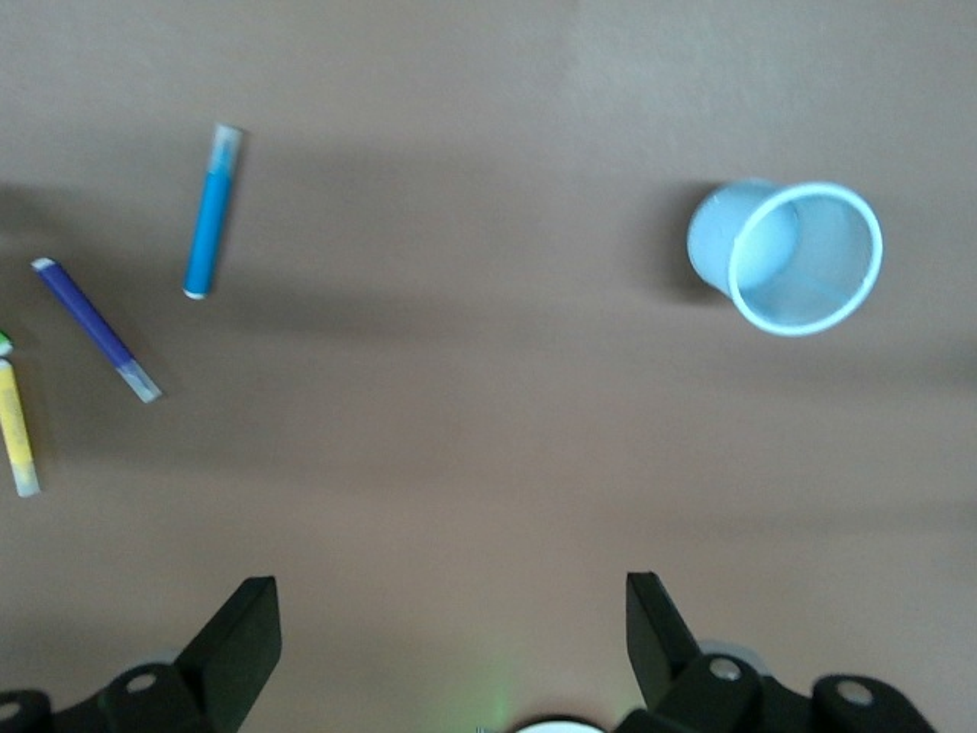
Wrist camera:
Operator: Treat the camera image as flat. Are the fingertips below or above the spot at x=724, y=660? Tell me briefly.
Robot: In the camera image, the fingertips are above the spot at x=724, y=660.
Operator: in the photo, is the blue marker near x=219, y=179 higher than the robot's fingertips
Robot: Yes.
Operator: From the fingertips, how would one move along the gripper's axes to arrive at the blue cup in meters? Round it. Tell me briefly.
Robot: Roughly 0.24 metres to the right, 0.11 metres up and 0.29 metres forward.
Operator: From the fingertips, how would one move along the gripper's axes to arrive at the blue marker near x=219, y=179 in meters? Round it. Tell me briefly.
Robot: Roughly 0.18 metres to the left, 0.17 metres up and 0.28 metres forward.
